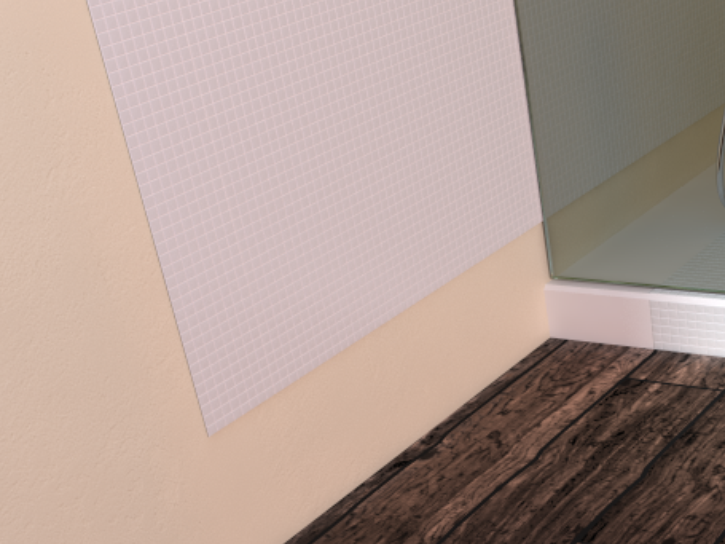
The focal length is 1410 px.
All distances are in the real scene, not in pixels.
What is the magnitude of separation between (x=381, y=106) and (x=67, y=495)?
0.90 metres

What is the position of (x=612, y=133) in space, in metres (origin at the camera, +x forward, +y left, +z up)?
(2.79, -0.49, 0.27)

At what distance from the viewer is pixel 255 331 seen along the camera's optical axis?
7.46ft

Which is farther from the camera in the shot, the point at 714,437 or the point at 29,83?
the point at 714,437

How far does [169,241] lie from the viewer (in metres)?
2.10

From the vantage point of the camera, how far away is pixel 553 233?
2.97m

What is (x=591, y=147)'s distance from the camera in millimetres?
2832

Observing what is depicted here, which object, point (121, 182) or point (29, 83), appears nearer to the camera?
point (29, 83)

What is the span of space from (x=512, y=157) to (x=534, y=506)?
2.60 feet

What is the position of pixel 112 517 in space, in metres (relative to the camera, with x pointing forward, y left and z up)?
(2.06, 0.37, -0.36)

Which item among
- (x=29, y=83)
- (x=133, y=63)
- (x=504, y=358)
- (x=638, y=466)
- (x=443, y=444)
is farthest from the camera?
(x=504, y=358)

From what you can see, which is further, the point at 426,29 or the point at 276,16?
the point at 426,29

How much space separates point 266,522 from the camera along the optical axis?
2.35 m

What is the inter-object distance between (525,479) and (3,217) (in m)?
1.06

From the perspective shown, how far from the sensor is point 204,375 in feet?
7.17

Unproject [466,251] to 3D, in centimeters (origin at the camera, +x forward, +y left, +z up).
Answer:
(275, -20, 4)

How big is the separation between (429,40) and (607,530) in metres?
0.94

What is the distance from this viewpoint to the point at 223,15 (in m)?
2.16

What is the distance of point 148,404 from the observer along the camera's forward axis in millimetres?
2100

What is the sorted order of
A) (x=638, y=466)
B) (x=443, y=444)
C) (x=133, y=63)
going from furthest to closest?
1. (x=443, y=444)
2. (x=638, y=466)
3. (x=133, y=63)

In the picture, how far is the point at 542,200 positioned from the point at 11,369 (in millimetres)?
1382

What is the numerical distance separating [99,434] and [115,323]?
0.16m

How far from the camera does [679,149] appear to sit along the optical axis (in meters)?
2.72
